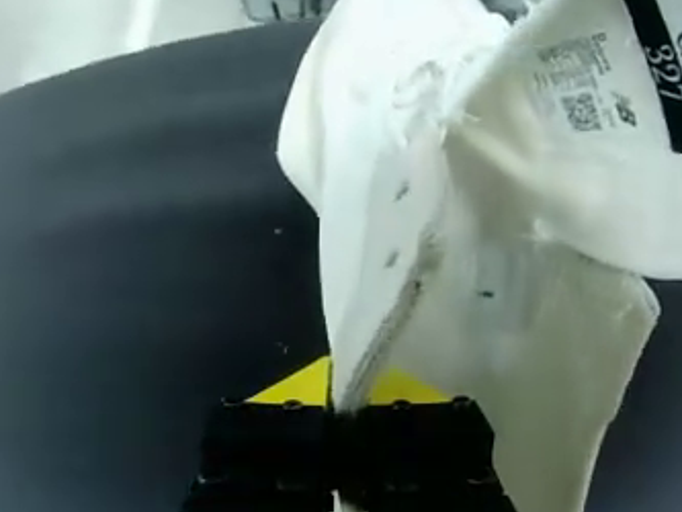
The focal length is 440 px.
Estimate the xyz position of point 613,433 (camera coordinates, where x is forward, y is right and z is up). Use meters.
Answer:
(0.182, 0.141, -0.099)

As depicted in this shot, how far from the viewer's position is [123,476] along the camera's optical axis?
0.683ft

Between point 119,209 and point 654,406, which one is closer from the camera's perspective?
point 654,406

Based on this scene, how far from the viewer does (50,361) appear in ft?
0.735

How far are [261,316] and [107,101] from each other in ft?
0.591

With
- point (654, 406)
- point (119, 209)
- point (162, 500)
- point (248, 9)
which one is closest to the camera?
point (654, 406)

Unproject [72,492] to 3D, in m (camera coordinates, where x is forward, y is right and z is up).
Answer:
(0.209, -0.171, -0.160)

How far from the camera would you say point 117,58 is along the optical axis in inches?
10.01

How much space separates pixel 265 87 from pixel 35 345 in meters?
0.223

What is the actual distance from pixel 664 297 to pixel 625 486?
0.108m

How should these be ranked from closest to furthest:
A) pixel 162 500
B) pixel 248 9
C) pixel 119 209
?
pixel 162 500, pixel 119 209, pixel 248 9

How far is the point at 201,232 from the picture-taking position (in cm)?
22.4

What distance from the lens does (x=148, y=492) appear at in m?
0.205

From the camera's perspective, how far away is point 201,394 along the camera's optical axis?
8.28 inches

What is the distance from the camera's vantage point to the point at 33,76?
1.223m

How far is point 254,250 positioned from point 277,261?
13mm

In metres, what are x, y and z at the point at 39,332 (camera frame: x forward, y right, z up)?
(0.228, -0.193, -0.057)

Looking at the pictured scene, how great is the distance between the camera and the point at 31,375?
0.736 ft

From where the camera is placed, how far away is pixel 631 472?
17.7 cm

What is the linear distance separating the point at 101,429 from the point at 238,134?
0.193m

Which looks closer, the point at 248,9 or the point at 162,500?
the point at 162,500

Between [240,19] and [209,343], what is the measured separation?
1214 millimetres
